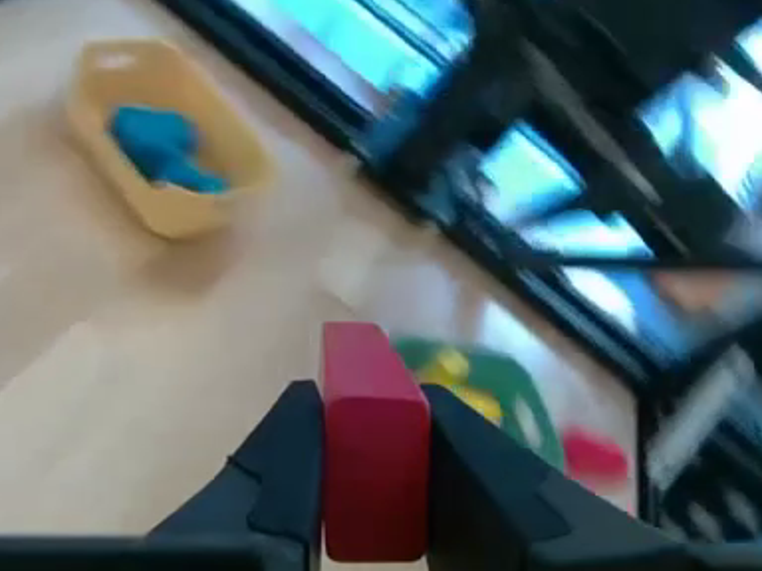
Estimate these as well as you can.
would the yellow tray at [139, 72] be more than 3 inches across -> yes
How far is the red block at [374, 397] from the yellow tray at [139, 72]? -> Measured point to point, the red block at [374, 397] and the yellow tray at [139, 72] are 18.7 inches apart.
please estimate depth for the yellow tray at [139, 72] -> Looking through the camera, the yellow tray at [139, 72] is about 19.6 inches away.
